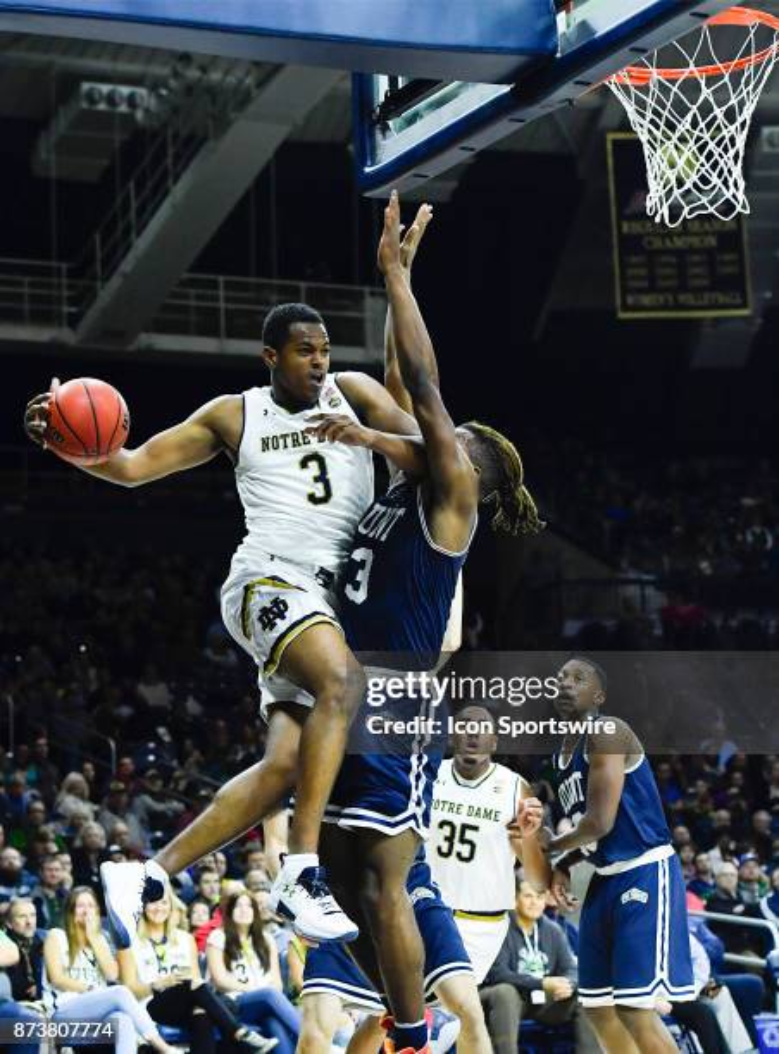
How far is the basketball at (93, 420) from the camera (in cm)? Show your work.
Opposite edges: (87, 377), (87, 463)
Actual size ≈ 26.0 cm
Apparent size = 463 - 377 = 86 px
Focal length ≈ 1790 px
Distance from the camera = focal length * actual size / apparent size = 1790 * 26.0 / 86 = 541.2 cm
